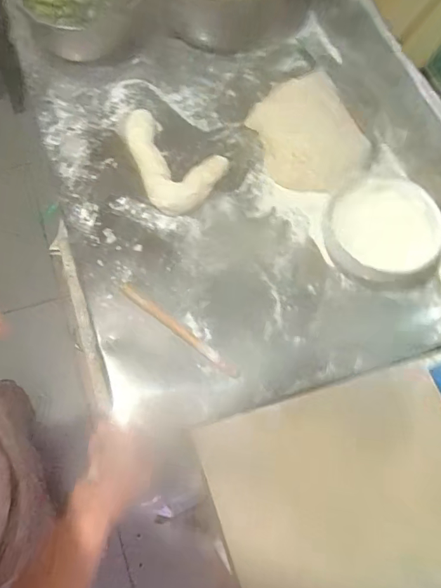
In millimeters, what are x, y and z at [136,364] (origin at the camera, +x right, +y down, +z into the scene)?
(-136, 114, 674)

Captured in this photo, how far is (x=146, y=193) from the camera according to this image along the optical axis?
0.768m

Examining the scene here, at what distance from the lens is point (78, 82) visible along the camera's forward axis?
87.0 centimetres

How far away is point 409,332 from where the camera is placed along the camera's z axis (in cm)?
76.9

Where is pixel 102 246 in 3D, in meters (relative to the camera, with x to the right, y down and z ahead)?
(-0.200, -0.072, 0.724)

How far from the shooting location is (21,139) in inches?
72.40

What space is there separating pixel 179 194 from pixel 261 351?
299mm

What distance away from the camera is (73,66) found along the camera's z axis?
88.2 centimetres

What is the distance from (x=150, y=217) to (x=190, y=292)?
0.151 m

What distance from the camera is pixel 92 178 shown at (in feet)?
2.541

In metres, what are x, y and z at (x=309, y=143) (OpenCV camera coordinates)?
(0.146, -0.252, 0.819)

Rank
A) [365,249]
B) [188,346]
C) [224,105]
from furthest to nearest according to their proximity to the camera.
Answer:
[224,105], [365,249], [188,346]

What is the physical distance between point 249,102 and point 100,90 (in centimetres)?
28.6

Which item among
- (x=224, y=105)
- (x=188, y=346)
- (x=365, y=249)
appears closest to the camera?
(x=188, y=346)

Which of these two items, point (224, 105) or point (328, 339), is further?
point (224, 105)

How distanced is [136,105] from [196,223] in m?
0.271

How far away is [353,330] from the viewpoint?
747 mm

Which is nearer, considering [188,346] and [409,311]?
[188,346]

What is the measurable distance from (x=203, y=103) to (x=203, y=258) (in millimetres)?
335

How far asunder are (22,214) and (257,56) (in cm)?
119.3

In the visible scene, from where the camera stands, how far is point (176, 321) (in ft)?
2.268

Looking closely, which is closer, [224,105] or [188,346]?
[188,346]

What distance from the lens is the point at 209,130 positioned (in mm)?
868
